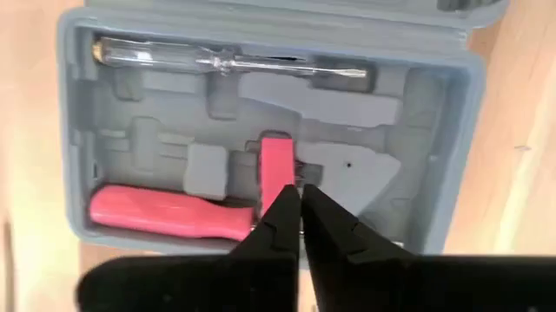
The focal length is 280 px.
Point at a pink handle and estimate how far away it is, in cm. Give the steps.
Position in the image: (142, 209)
Opposite edges: (168, 234), (174, 193)
Apparent size = √((174 - 168)² + (234 - 193)²) = 41 px
Actual size ≈ 2.4 cm
Depth = focal length × actual size / apparent size = 280 × 2.4 / 41 = 16.4 cm
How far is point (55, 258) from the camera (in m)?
0.190
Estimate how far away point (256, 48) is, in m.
0.147
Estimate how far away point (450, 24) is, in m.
0.140
